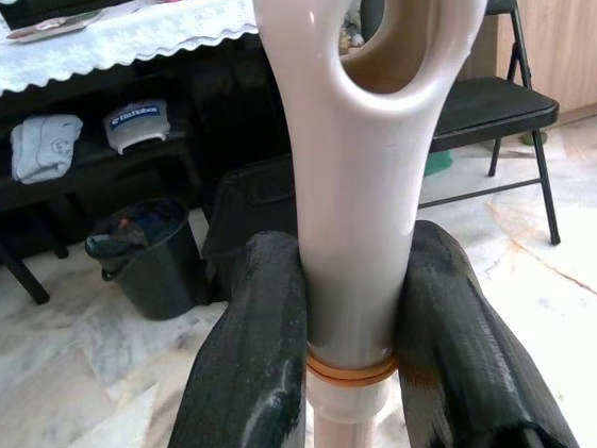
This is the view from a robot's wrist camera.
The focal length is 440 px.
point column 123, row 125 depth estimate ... 115.2 cm
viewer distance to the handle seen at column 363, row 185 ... 6.5 cm
